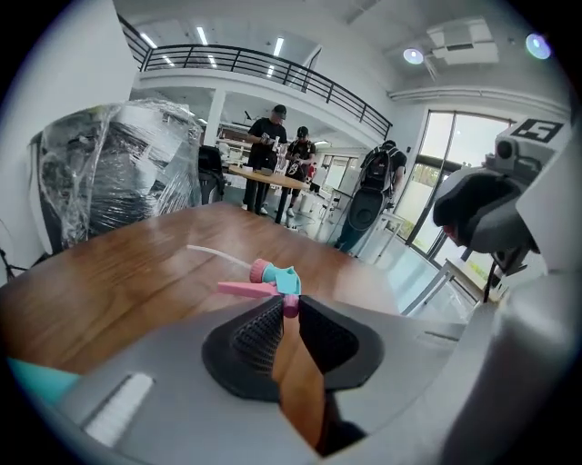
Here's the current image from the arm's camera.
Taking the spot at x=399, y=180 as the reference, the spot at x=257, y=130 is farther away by 51.3 cm.
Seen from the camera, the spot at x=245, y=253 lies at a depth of 26.2 cm.
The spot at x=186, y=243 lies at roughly 22.8 cm from the camera.
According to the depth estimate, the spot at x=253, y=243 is 29.9 cm from the camera.
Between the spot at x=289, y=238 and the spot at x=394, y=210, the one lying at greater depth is the spot at x=394, y=210.
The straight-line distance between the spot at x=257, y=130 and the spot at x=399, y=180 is 184.8 cm.
